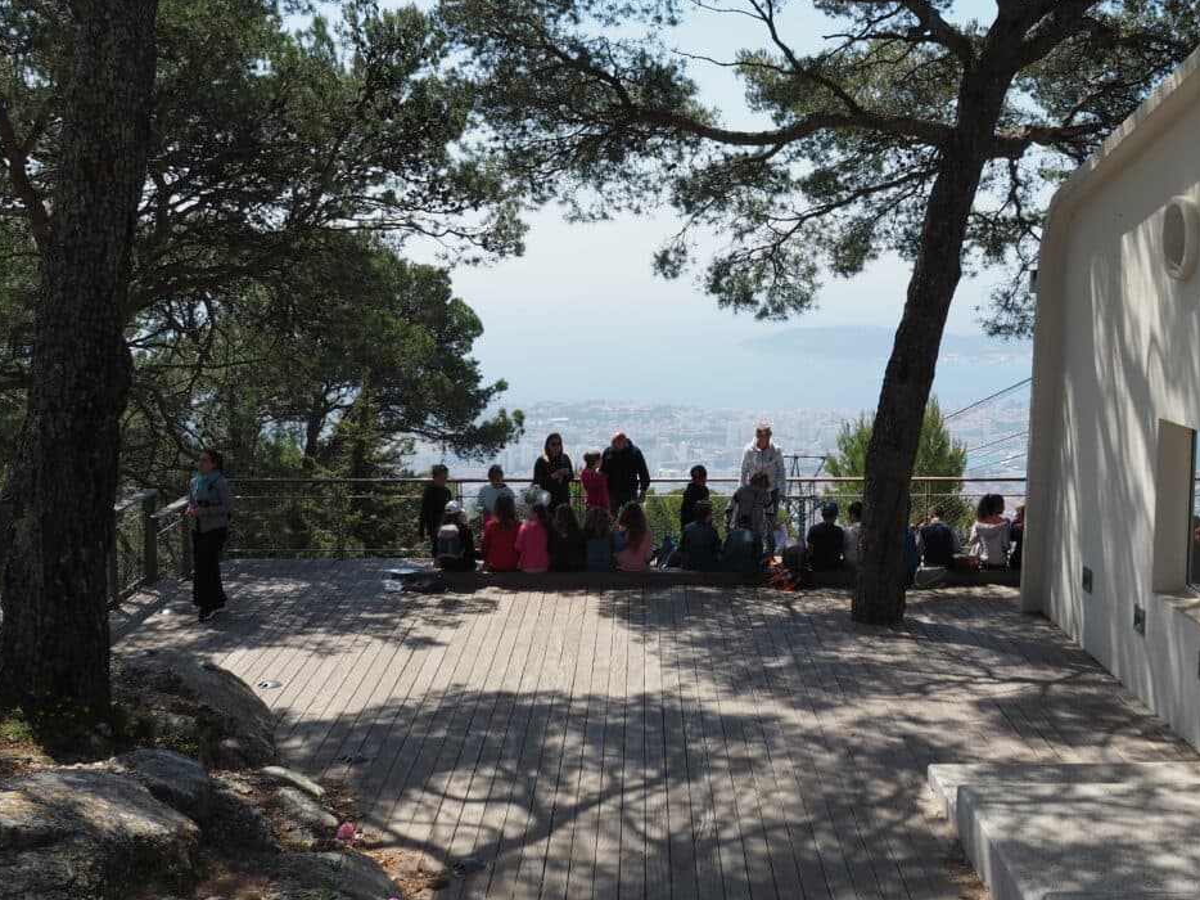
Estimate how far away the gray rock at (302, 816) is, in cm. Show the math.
Endpoints: (274, 790), (335, 841)
True size: about 37.0 cm
Size in the image = sqrt((335 - 274)^2 + (841 - 790)^2) = 80 px
Focal length: about 1350 px
Distance = focal length * true size / size in the image = 1350 * 37.0 / 80 = 624.4 cm
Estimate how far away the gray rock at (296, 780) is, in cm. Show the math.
Endpoints: (260, 768), (325, 793)
True size: about 35.7 cm
Size in the image = sqrt((325 - 260)^2 + (793 - 768)^2) = 70 px
Distance = focal length * true size / size in the image = 1350 * 35.7 / 70 = 688.5 cm
